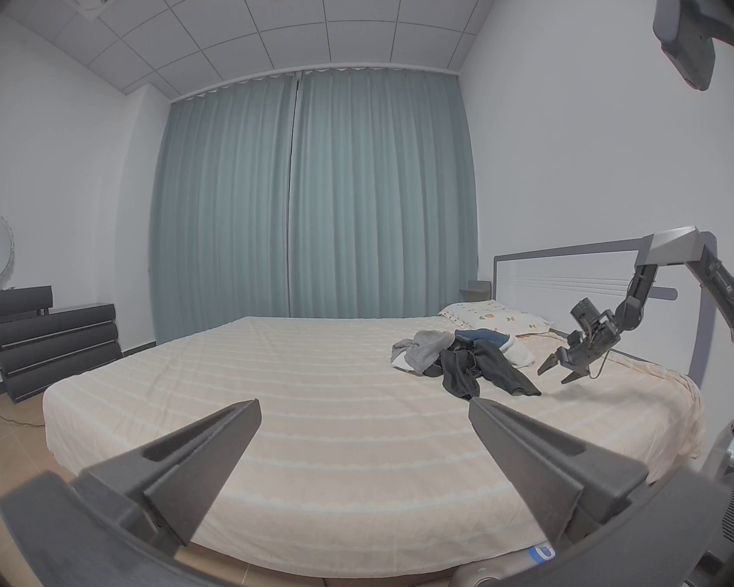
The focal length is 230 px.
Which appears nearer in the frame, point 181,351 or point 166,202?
point 181,351

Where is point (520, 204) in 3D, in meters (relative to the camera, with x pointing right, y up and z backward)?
(1.012, 0.585, -1.272)

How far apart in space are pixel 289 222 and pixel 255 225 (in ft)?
1.044

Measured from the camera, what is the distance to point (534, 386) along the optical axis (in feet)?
1.713

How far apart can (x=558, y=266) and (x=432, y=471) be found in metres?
1.172

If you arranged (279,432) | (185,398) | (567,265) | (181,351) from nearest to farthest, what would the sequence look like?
(279,432) < (185,398) < (181,351) < (567,265)

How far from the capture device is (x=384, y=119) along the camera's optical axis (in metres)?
1.808

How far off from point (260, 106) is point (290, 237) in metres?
1.466

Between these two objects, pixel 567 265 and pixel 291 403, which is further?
pixel 567 265

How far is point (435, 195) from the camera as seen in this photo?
1893 millimetres

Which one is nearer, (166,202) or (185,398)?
(185,398)

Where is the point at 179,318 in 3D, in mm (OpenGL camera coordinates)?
(-1921, -255, -1911)

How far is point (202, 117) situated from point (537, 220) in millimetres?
3212

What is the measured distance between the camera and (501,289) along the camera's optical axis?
1.523 meters

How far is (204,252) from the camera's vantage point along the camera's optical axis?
1856mm

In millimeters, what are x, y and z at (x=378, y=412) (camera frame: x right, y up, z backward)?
(27, -277, -495)

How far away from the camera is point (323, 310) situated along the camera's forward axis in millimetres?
1929

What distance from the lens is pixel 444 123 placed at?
1.827m

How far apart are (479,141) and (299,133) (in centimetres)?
163.7

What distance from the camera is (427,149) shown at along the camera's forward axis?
1.848 meters

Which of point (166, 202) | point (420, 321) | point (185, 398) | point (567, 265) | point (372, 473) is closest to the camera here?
point (372, 473)

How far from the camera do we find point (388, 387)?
2.012 ft

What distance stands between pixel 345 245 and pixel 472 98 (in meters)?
1.885
